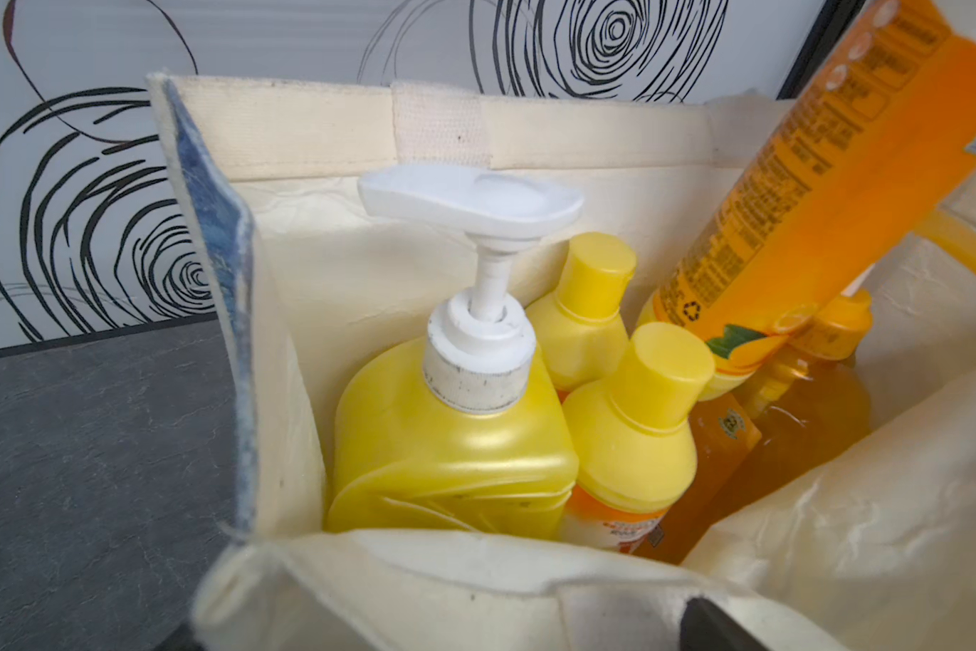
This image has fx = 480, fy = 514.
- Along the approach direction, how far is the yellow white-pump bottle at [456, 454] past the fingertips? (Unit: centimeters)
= 6
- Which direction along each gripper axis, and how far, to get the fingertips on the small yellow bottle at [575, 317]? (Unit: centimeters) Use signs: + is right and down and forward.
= 5, -1, 12
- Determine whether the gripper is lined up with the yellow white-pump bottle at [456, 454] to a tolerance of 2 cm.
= Yes.
